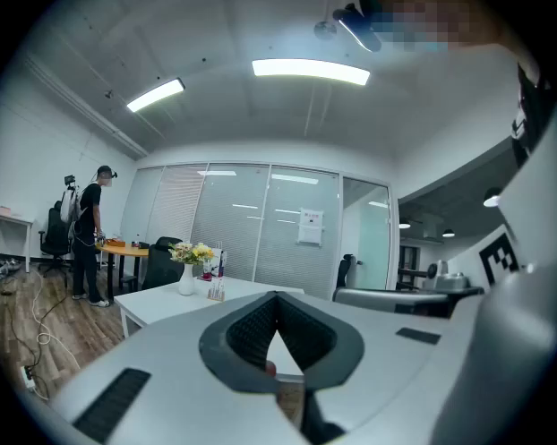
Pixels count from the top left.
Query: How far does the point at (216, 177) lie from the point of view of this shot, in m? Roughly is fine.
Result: Depth: 2.03 meters.
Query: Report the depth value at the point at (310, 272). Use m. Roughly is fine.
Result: 1.67 meters, roughly.
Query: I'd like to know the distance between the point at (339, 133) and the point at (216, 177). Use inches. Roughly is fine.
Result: Approximately 91 inches.
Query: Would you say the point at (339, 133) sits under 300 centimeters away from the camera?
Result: Yes
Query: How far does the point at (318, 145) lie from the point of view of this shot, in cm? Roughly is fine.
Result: Estimated at 206 centimeters.
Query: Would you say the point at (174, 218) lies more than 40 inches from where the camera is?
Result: Yes
